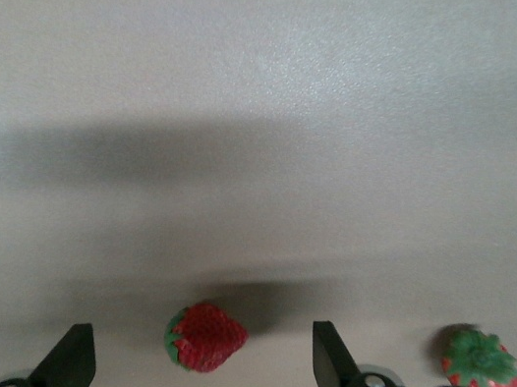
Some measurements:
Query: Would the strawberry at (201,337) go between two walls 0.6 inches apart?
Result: no
